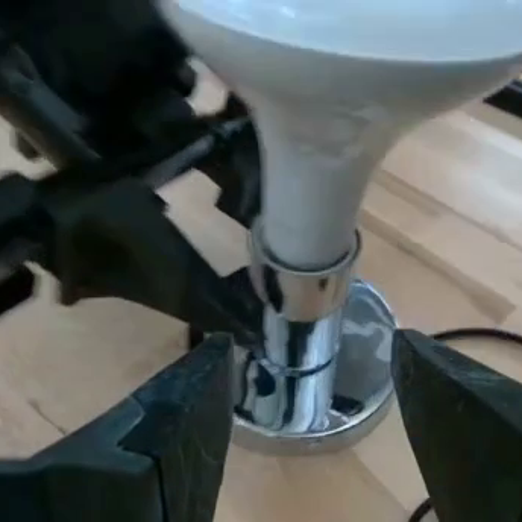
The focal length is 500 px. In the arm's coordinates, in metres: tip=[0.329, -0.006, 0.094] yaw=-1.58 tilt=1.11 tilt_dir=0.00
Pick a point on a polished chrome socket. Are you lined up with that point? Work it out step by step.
Polished chrome socket: pixel (299, 364)
Going straight down, the gripper lands at: (310, 517)
Gap right in the image ≈ -0.003 m
Gap up in the image ≈ 0.043 m
Image right, in the arm's axes = (cos(yaw), sin(yaw)) = (cos(-1.58), sin(-1.58)) = (-0.009, -1.000)
Image up, in the arm's axes = (-sin(yaw), cos(yaw)) = (1.000, -0.009)
Move = gap right * image right + gap up * image up = -0.003 * (-0.009, -1.000) + 0.043 * (1.000, -0.009) = (0.043, 0.003) m
New position = tip + move = (0.329, -0.006) + (0.043, 0.003) = (0.372, -0.003) m
Distance to move = sqrt(0.043^2 + 0.003^2) = 0.043 m
Lined up (within 0.02 m)? 0.043 >= 0.02, so no
